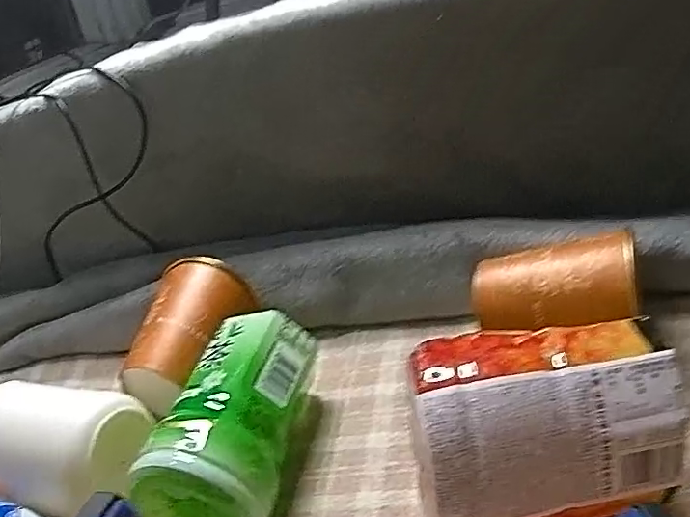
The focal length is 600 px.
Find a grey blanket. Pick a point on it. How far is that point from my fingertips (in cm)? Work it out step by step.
Where the fingertips would meet: at (375, 501), depth ~ 12.9 cm
Grey blanket: at (358, 278), depth ~ 36.6 cm
Forward = object depth - fingertip depth = 36.6 - 12.9 = 23.7 cm
Right of the fingertips ~ -0.8 cm
Down from the fingertips ~ -7.3 cm
Distance = sqrt(forward**2 + right**2 + down**2) = sqrt(23.7**2 + (-0.8)**2 + (-7.3)**2) = 24.8 cm
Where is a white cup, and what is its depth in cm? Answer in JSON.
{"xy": [53, 448], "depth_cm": 25.1}
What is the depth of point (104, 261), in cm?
43.8
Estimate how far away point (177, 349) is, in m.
0.322
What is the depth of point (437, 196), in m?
0.381
